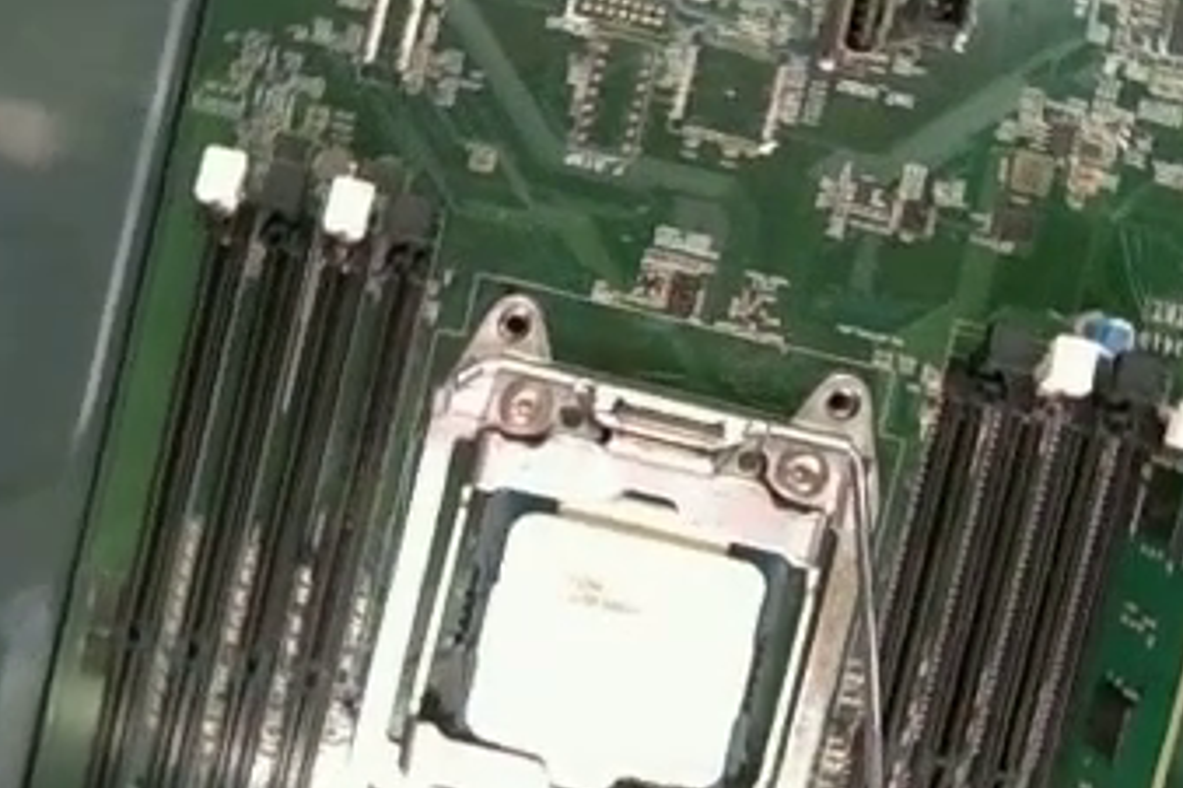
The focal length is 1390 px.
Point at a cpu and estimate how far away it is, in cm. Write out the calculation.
Position in the image: (614, 639)
Edge pixels: (481, 625), (742, 694)
Apparent size = sqrt((742 - 481)^2 + (694 - 625)^2) = 270 px
Physical size: about 4.4 cm
Depth = focal length * physical size / apparent size = 1390 * 4.4 / 270 = 22.7 cm
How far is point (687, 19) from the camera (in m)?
0.23
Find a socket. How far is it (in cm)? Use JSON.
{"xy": [621, 411], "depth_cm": 22.7}
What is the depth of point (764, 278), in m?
0.23
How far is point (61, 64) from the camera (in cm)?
18.3
